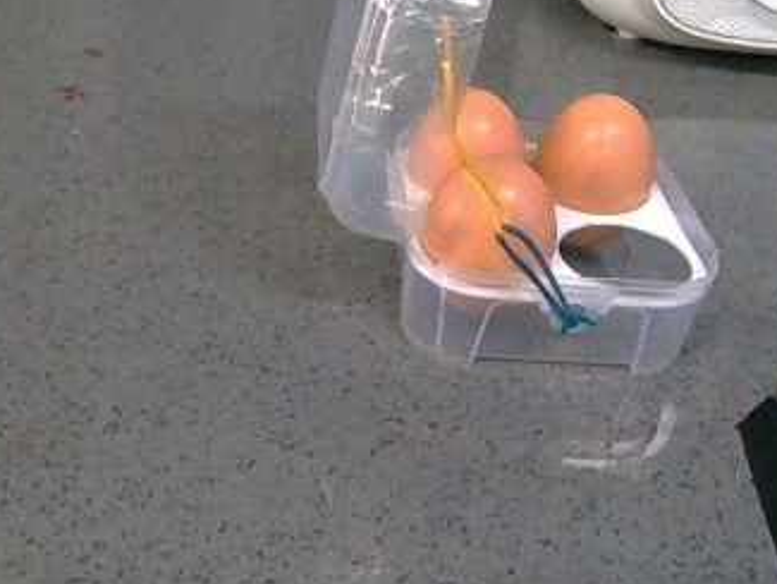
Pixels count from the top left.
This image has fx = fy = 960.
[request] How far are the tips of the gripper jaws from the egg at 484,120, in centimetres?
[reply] It's 23.9 centimetres.
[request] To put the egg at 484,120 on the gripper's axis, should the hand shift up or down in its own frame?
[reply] It's down in the gripper's frame.
